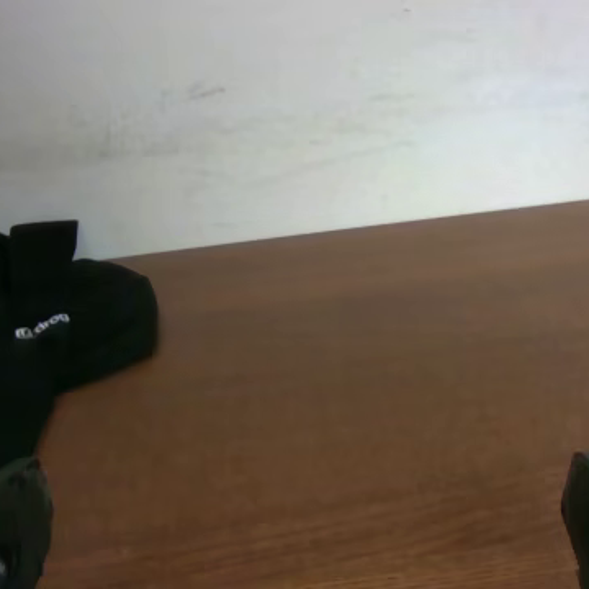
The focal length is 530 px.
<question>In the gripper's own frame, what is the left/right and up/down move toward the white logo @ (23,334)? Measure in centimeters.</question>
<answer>Left: 24.4 centimeters / down: 15.6 centimeters</answer>
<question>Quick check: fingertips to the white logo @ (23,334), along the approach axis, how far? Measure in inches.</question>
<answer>12.6 inches</answer>
